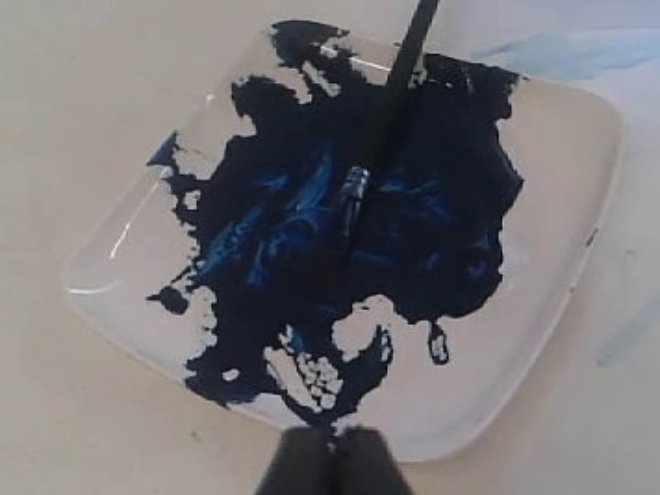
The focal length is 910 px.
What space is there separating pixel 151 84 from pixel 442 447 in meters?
0.308

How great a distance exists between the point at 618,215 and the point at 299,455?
1.256ft

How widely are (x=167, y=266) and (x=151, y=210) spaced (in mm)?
39

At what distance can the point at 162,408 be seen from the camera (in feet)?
1.408

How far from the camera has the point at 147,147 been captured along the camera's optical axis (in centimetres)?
53.6

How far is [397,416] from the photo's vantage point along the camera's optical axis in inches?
15.97

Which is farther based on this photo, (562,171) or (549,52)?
(549,52)

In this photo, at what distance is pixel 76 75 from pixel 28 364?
214 mm

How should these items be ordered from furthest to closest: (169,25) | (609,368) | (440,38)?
1. (169,25)
2. (440,38)
3. (609,368)

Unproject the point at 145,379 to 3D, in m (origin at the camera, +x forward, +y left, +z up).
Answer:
(0.440, 0.089, -0.064)

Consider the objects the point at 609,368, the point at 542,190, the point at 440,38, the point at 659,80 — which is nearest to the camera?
the point at 609,368

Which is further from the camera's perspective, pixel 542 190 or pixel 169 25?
pixel 169 25

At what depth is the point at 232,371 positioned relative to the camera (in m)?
0.429

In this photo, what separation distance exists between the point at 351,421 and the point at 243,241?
0.121m

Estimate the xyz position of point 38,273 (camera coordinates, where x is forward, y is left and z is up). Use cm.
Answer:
(49.0, 15.7, -1.4)

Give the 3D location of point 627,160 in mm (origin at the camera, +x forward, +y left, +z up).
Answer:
(477, -154, 45)

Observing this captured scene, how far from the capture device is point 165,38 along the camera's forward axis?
23.45 inches

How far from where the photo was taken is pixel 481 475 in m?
0.387

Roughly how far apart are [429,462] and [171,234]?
0.186 meters

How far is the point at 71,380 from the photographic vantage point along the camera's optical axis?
17.53 inches

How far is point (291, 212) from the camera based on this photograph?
48.5 cm

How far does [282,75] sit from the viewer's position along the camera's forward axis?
539 mm

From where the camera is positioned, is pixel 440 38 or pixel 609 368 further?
pixel 440 38
